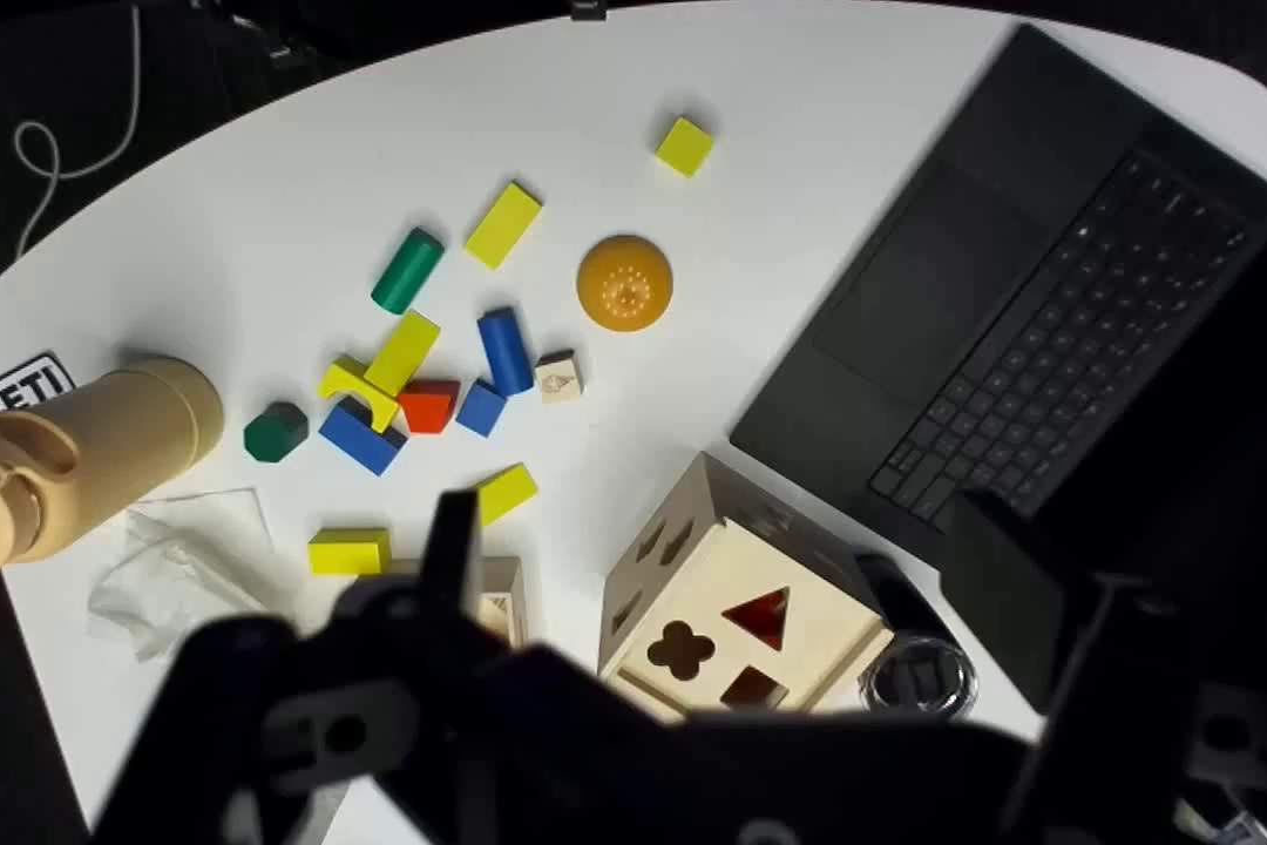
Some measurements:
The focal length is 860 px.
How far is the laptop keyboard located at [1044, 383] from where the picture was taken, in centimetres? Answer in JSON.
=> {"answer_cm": 63.0}
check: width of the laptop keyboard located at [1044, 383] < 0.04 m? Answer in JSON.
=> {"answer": false}
